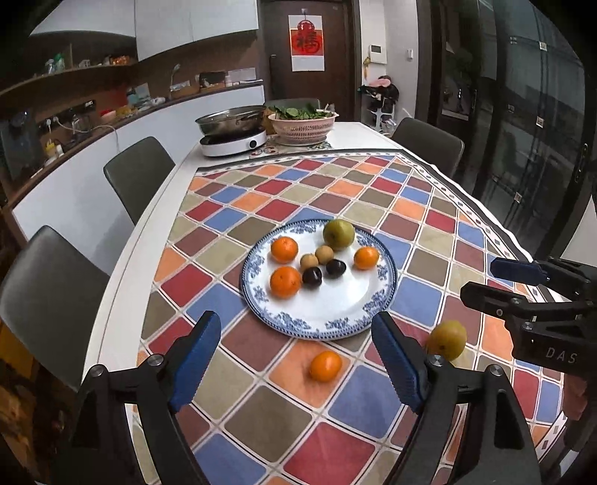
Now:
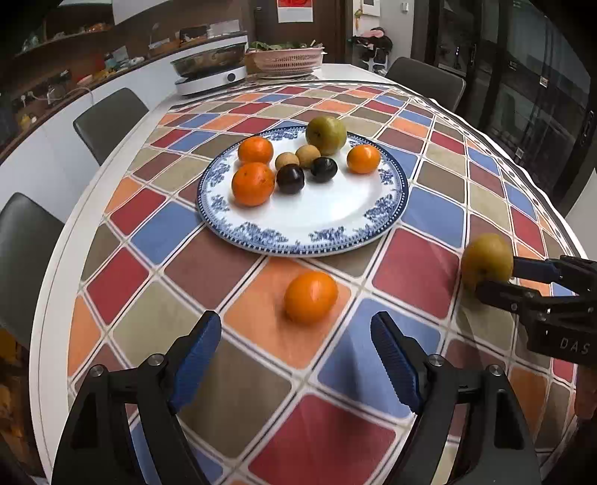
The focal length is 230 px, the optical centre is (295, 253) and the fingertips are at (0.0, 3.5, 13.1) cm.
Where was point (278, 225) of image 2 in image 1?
[304, 315]
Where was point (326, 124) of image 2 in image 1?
[339, 230]
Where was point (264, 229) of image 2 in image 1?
[295, 318]
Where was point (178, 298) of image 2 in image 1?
[234, 362]
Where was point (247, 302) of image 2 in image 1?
[284, 367]
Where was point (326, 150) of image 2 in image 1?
[339, 248]
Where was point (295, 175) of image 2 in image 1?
[316, 277]
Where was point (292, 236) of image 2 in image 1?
[313, 324]
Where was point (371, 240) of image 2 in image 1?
[366, 328]
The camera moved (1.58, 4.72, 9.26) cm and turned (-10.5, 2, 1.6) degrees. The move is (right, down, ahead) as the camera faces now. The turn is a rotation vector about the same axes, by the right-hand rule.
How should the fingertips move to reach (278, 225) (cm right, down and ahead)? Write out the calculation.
Match in image 1: (304, 315)
Lens distortion: too large to triangulate
Estimated depth ≈ 19.1 cm
Right of the camera = (x - centre x) * depth / focal length = (278 - 295) * 19.1 / 230 = -1.4 cm
Down from the camera = (y - centre y) * depth / focal length = (225 - 253) * 19.1 / 230 = -2.3 cm
Offset = (right, down, depth) - fingertips = (-1.4, -2.3, 19.1) - (0.0, 3.5, 13.1) = (-1.4, -5.8, 6.0) cm
Between the fingers? no
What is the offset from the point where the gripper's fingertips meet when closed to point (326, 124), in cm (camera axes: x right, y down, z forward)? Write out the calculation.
Match in image 1: (339, 230)
Lens distortion: too large to triangulate
Estimated depth ≈ 22.8 cm
Right of the camera ≈ 3.4 cm
Down from the camera ≈ -14.5 cm
Offset = (right, down, depth) - fingertips = (3.4, -14.5, 22.8) - (0.0, 3.5, 13.1) = (3.4, -18.0, 9.7) cm
Between the fingers? no
